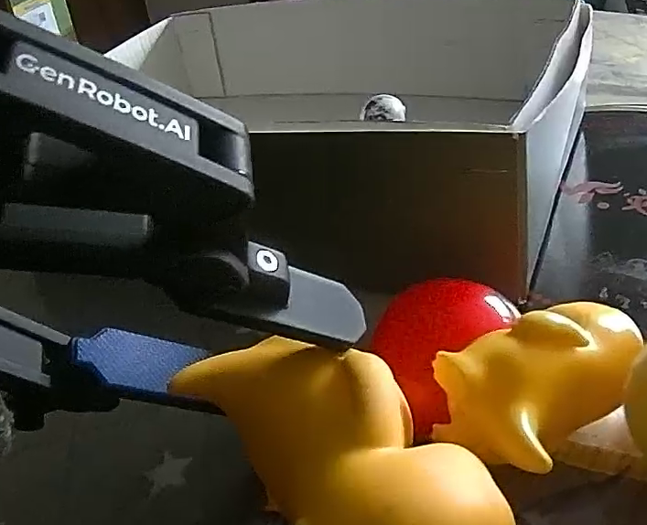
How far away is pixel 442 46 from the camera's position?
38.9cm

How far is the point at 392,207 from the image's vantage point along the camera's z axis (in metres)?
0.240

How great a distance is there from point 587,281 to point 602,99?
19.7cm

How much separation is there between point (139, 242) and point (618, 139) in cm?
30.6

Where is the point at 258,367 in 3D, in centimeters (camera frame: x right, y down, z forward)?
(-1.6, 2.5, 16.1)

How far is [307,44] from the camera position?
1.399 ft

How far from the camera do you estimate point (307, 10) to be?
1.351 feet

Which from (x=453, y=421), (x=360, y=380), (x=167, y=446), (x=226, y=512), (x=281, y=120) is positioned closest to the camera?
(x=360, y=380)

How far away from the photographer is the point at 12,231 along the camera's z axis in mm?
118

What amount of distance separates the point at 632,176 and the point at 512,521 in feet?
0.832

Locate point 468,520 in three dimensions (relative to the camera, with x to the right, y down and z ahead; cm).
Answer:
(2.5, 4.5, 11.2)

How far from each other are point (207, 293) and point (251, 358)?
2.9cm

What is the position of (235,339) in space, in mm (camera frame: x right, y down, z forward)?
(-34, 29, 260)

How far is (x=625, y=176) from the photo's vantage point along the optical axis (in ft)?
1.049

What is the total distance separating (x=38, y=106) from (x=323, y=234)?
17.1cm

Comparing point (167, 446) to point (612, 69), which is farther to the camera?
point (612, 69)

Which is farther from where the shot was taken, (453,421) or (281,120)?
(281,120)

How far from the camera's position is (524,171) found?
0.699 ft

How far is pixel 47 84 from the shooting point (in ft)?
0.326

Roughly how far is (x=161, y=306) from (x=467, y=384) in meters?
0.168

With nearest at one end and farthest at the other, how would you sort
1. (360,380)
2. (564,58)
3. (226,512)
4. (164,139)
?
(164,139), (360,380), (226,512), (564,58)

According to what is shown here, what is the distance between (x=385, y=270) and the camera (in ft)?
0.853

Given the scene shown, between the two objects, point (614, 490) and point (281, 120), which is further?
point (281, 120)
